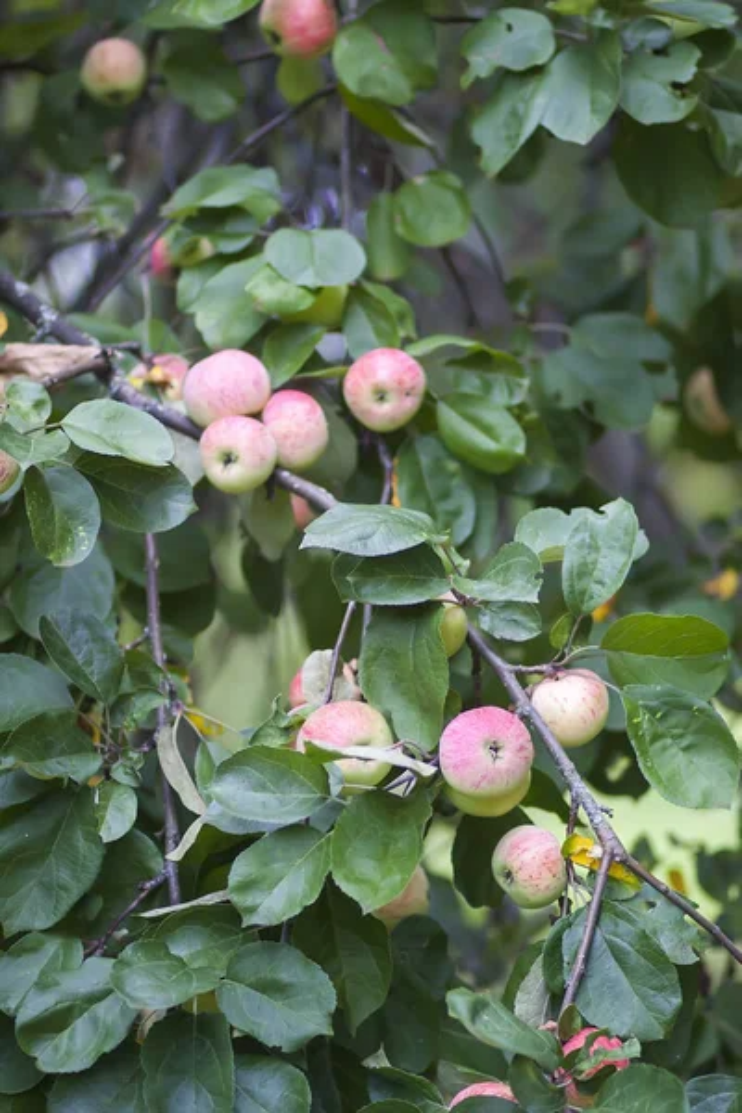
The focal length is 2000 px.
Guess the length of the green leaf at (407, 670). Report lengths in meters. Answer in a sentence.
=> The maximum extent of the green leaf at (407, 670) is roughly 0.080m.
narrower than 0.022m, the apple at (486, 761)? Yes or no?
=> No.
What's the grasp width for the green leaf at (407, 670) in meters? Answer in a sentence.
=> Measured across, the green leaf at (407, 670) comes to 0.050m.
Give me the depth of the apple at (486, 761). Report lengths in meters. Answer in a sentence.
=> The apple at (486, 761) sits 1.090m from the camera.
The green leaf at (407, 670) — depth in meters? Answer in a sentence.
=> The green leaf at (407, 670) has a depth from the camera of 1.142m.
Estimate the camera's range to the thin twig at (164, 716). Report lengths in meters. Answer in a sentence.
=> In camera coordinates, the thin twig at (164, 716) has a depth of 1.248m.
